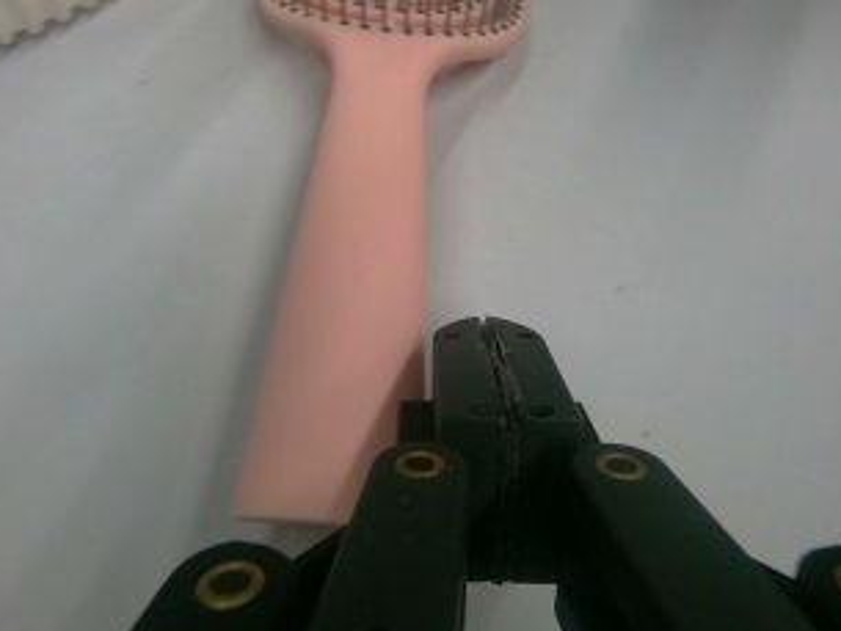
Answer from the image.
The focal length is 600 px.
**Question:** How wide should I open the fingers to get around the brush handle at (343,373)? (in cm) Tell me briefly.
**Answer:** The brush handle at (343,373) has a width of 2.3 centimetres.

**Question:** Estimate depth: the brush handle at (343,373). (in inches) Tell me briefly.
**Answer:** Seen from the camera, the brush handle at (343,373) lies at a depth of 3.7 inches.

